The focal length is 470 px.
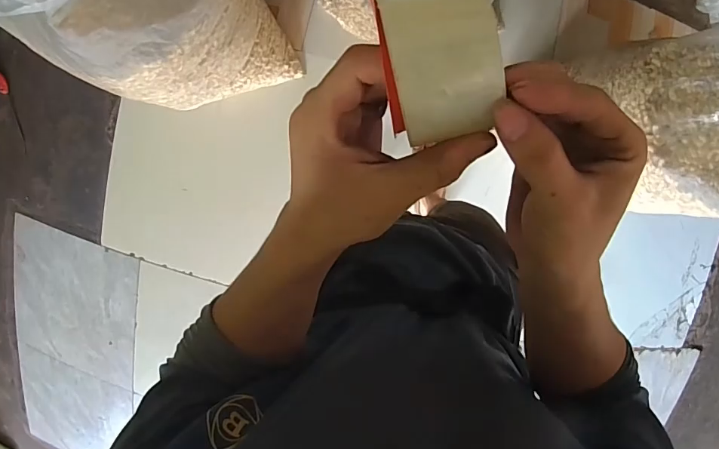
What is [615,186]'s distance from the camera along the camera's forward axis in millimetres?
213

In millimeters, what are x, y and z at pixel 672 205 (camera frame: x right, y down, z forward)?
(643, -10, 805)

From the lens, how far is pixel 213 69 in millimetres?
996

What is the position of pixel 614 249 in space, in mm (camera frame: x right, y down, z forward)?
(998, 136, 1641)

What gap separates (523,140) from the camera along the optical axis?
196mm

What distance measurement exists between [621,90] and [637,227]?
1025 mm

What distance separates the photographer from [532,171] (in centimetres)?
19.9

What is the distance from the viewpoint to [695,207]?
730mm

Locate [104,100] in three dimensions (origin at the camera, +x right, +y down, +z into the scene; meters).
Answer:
(-0.914, -0.403, 1.435)

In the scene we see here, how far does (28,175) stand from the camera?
61.47 inches

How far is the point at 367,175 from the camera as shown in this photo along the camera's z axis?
0.232 metres

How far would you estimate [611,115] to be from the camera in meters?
0.196

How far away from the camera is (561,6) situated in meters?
1.387

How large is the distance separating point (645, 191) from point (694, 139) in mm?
162

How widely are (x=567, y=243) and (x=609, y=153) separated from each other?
0.164 feet

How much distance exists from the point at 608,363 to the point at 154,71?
31.89 inches
